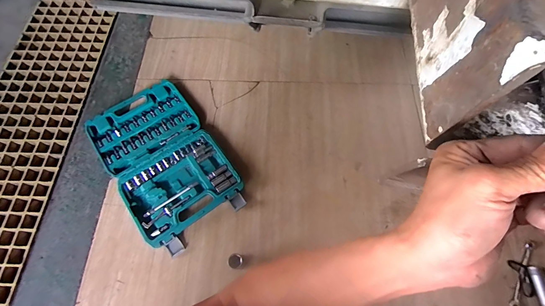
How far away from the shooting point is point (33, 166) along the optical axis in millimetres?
653

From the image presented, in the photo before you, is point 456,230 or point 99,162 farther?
point 99,162

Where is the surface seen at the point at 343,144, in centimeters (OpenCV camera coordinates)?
(18.1, -2.2, 70.9)

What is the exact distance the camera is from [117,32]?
33.21 inches

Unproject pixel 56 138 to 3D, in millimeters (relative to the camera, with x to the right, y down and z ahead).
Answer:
(-544, -35, 696)

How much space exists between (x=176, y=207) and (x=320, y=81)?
0.51 meters

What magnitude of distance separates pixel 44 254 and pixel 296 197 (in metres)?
0.55

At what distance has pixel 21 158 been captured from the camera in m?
0.66

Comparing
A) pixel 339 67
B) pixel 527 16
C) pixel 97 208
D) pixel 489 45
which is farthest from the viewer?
pixel 339 67

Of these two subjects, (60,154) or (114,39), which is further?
(114,39)

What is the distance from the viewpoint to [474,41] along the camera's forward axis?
0.21 metres

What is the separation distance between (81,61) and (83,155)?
0.980 ft

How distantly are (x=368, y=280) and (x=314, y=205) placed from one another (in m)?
0.41

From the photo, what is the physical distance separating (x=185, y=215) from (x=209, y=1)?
45.6 cm

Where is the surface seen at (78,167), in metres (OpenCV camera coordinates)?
(-0.466, 0.035, 0.664)

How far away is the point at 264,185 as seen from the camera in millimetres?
662

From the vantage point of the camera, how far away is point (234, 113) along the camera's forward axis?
0.73 m

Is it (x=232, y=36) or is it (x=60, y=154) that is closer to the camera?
(x=60, y=154)

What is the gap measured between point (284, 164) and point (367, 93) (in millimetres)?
314

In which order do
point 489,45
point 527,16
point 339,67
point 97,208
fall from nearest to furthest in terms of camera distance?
point 527,16 < point 489,45 < point 97,208 < point 339,67

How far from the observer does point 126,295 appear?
0.56m

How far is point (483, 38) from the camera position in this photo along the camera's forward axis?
19.7cm

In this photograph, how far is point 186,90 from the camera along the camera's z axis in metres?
0.75
